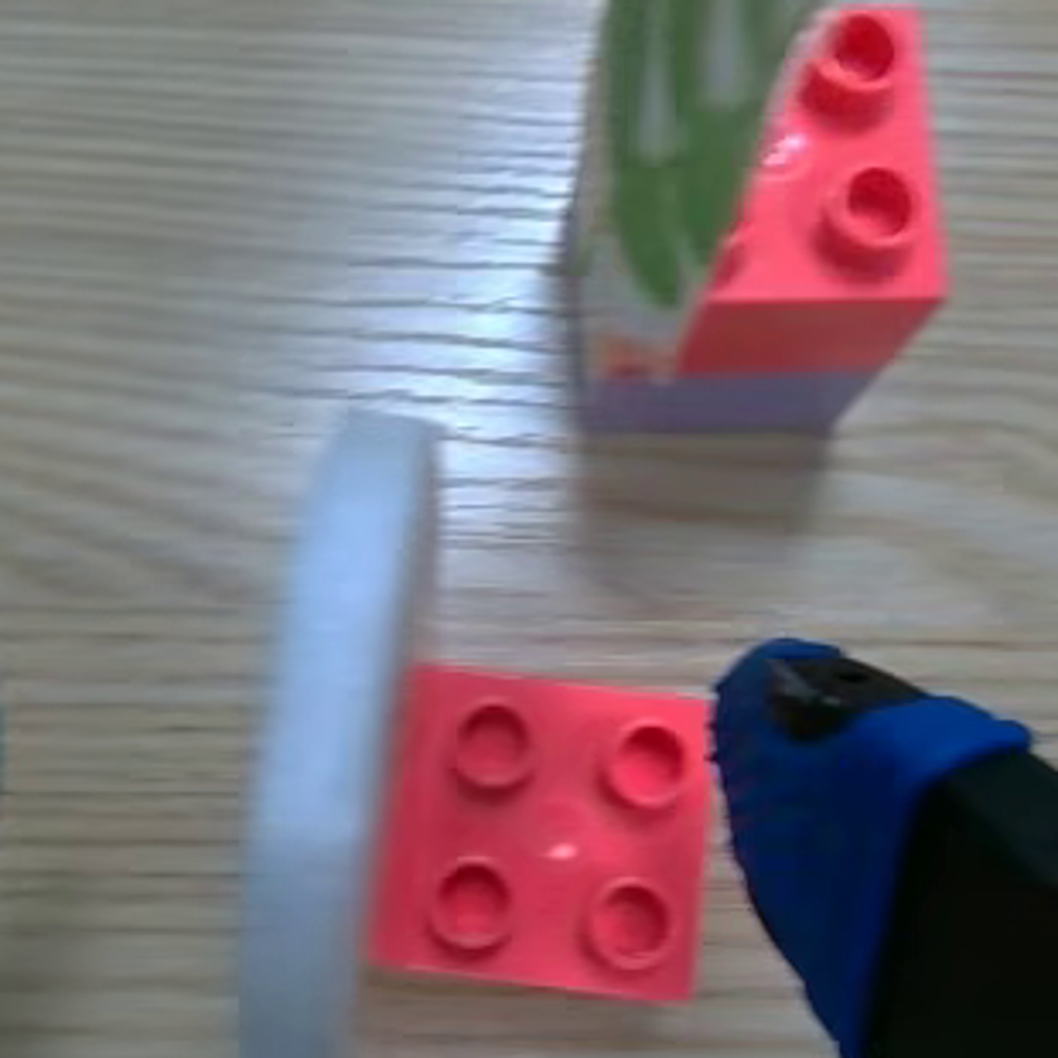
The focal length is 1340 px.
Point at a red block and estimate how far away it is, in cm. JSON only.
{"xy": [544, 854], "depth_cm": 14.3}
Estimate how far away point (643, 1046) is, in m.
0.158
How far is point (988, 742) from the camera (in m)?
0.101
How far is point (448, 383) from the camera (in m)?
0.172
